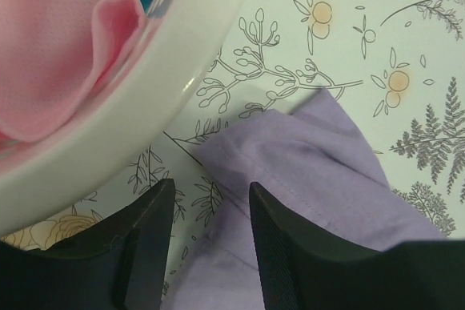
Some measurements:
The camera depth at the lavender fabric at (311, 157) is 6.1 inches.
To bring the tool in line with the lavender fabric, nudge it right.
